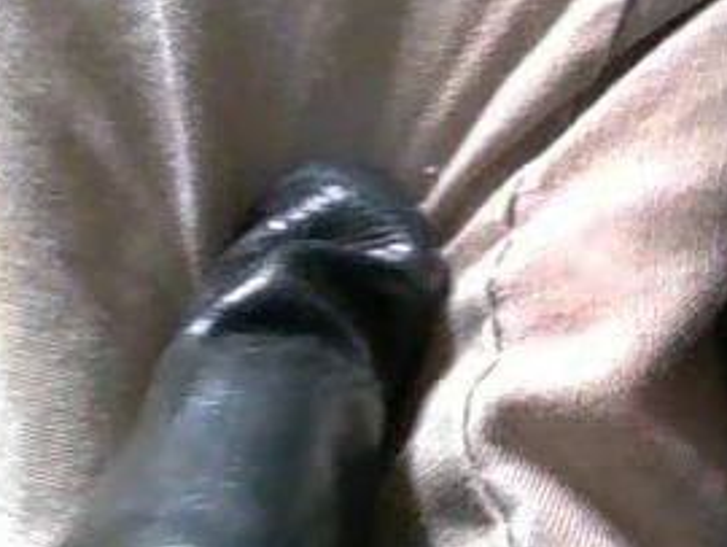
In the actual world, the pillow located at column 580, row 389 is how far from the point at column 701, row 478 (centimeters)?
1.2

please estimate depth for the pillow located at column 580, row 389
Measure in centimeters.
8.1

Tell me the distance from the viewpoint to the point at column 720, row 200. Measure in centimeters.
8.6

What's the depth of the point at column 284, row 408 in this frame (centimeters)?
7.4

